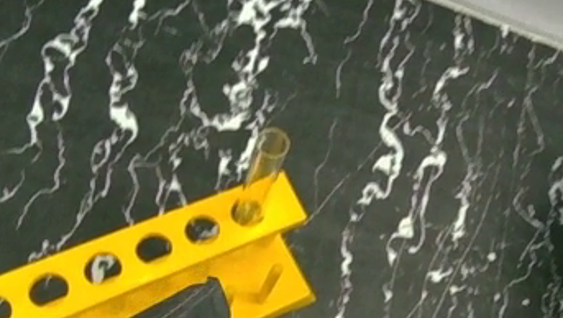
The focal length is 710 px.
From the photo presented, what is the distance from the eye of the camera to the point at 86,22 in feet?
2.111

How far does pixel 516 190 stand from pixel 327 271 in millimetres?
197

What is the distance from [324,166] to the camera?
0.612 metres

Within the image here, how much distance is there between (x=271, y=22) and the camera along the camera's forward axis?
0.672m

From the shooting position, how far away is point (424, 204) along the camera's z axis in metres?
0.609

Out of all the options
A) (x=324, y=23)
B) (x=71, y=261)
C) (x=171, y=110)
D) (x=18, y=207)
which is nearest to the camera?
(x=71, y=261)

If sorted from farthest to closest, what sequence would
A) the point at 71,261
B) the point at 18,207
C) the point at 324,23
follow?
the point at 324,23, the point at 18,207, the point at 71,261

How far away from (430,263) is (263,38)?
0.823 ft

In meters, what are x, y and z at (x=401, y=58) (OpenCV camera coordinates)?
(0.115, -0.096, 0.675)

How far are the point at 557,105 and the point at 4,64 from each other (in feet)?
1.606

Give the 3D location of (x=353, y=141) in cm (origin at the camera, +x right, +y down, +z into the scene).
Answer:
(6.5, -1.5, 62.8)

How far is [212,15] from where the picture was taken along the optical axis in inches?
26.18

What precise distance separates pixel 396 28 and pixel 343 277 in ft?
0.854

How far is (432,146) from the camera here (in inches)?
25.04

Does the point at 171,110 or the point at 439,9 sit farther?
the point at 439,9

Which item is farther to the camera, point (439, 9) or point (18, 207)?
point (439, 9)

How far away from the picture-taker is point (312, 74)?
65.3 centimetres

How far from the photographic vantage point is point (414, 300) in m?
0.567

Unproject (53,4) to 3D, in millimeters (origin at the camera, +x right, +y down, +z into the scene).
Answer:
(-182, -126, 647)

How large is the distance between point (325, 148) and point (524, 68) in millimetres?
233

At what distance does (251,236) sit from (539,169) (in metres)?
0.311

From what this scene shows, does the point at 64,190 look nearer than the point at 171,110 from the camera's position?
Yes

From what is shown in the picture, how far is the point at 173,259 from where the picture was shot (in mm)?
464
